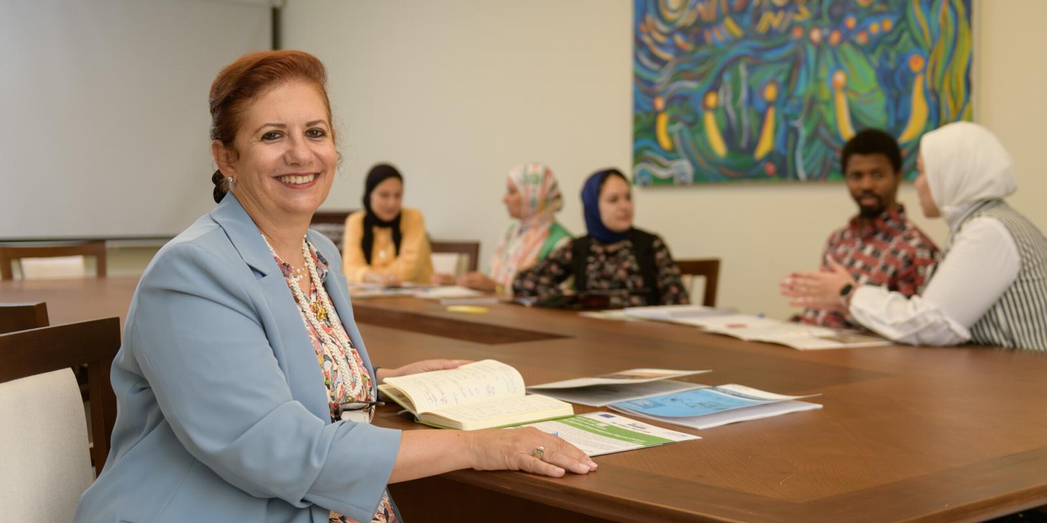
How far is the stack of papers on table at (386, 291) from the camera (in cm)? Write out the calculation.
Endpoints: (349, 288), (423, 287)
Actual size ≈ 30.2 cm
Apparent size = √((423 − 349)² + (288 − 287)²) = 74 px
Focal length ≈ 960 px
Distance from the camera = focal length × actual size ÷ apparent size = 960 × 30.2 ÷ 74 = 391.8 cm
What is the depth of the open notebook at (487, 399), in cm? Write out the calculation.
Endpoints: (378, 385), (573, 413)
Actual size ≈ 31.6 cm
Apparent size = √((573 − 378)² + (413 − 385)²) = 197 px
Distance from the camera = focal length × actual size ÷ apparent size = 960 × 31.6 ÷ 197 = 154.0 cm
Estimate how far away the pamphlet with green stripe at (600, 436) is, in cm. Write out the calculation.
Endpoints: (520, 426), (700, 437)
Actual size ≈ 26.3 cm
Apparent size = √((700 − 520)² + (437 − 426)²) = 180 px
Distance from the camera = focal length × actual size ÷ apparent size = 960 × 26.3 ÷ 180 = 140.3 cm
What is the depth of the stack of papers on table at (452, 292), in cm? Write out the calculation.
Endpoints: (413, 295), (480, 292)
Actual size ≈ 26.8 cm
Apparent size = √((480 − 413)² + (295 − 292)²) = 67 px
Distance from the camera = focal length × actual size ÷ apparent size = 960 × 26.8 ÷ 67 = 384.0 cm
